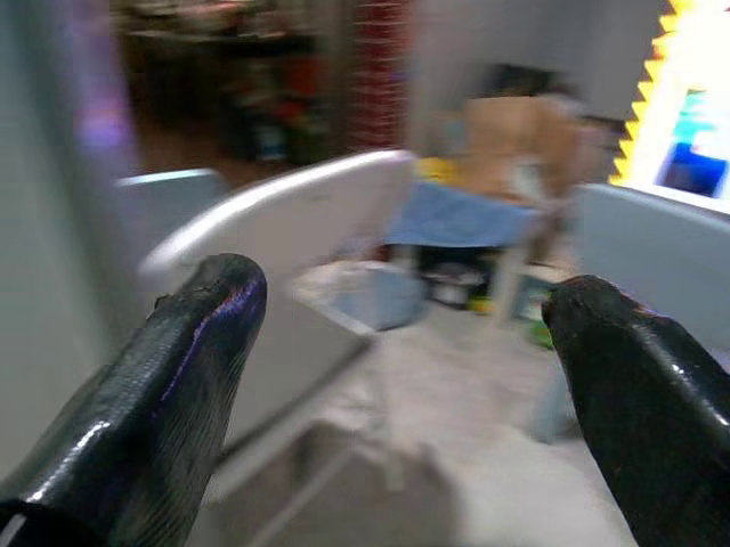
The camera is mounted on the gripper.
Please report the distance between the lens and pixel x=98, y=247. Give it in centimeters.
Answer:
32.4 centimeters
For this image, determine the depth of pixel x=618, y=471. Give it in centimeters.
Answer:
7.5 centimeters
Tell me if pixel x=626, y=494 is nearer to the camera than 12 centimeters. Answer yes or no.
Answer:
Yes
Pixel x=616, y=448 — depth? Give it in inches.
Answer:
3.0 inches
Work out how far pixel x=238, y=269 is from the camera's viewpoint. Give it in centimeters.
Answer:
9.4 centimeters
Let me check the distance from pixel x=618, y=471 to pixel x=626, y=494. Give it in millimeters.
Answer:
3 millimeters
